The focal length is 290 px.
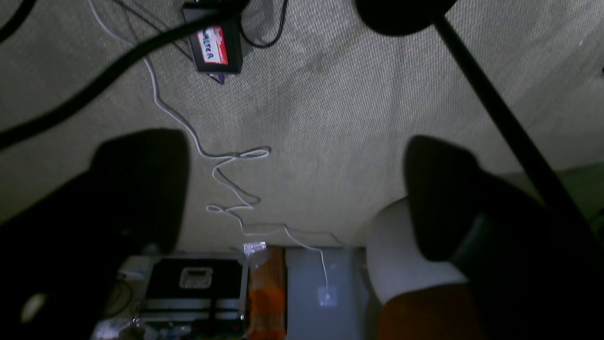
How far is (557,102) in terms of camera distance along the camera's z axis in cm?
77.9

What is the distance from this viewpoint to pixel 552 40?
642 millimetres

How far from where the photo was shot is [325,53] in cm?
67.0

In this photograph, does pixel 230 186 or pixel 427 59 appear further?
pixel 230 186

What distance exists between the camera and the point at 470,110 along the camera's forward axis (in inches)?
31.76

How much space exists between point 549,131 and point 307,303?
4.499ft

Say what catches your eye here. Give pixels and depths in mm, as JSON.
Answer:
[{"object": "red-labelled black box", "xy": [212, 44], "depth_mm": 593}]

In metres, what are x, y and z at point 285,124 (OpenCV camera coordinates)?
(-0.048, -0.129, 0.833)

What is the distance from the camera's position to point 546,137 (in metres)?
0.88

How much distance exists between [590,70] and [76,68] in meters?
1.21

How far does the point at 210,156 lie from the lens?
3.028 ft

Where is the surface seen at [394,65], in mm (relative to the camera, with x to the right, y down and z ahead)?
(216, -245, 698)

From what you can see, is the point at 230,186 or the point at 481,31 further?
the point at 230,186

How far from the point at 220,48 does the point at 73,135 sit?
1.858 feet

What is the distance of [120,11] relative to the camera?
1.903 feet

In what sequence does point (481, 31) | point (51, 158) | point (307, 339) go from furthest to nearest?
point (307, 339)
point (51, 158)
point (481, 31)

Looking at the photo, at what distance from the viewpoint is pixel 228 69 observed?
63.0cm

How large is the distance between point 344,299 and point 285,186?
977 mm
